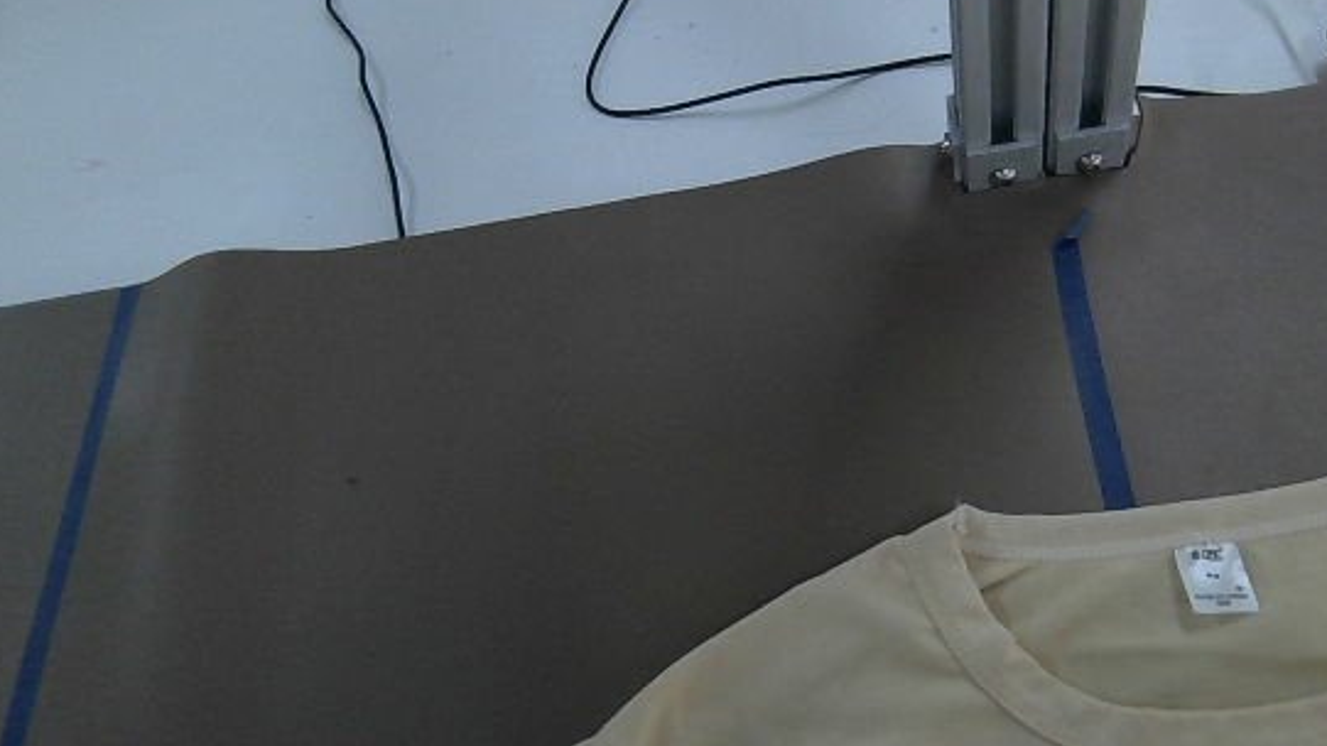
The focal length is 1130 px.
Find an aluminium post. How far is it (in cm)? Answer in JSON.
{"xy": [1043, 3], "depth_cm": 36.8}
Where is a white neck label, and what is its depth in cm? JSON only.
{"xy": [1215, 575], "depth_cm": 35.4}
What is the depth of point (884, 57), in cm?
63.8
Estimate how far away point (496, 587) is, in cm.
40.1
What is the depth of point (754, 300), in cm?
43.9
